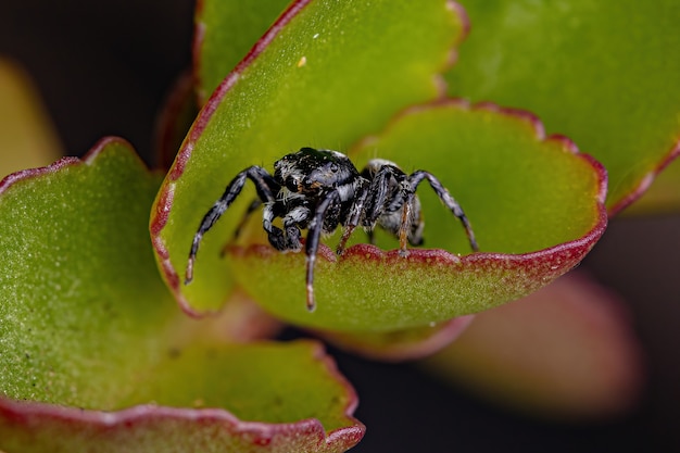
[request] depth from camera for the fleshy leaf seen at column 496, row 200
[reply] The fleshy leaf seen at column 496, row 200 sits about 5.2 cm away.
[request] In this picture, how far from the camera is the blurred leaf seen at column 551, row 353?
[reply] Roughly 6.8 cm.
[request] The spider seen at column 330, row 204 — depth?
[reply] 5.3 cm or so.
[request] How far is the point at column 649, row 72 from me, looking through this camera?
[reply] Close to 5.2 cm.
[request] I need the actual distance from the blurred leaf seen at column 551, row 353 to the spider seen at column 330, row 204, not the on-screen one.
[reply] 2.0 cm
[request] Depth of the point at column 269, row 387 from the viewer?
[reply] Looks like 5.1 cm.
